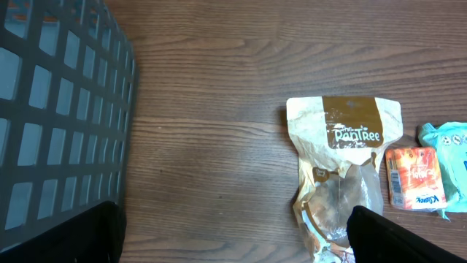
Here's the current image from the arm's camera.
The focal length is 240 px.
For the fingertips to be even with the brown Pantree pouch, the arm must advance 7.0in.
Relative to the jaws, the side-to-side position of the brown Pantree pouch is 5.0in right.
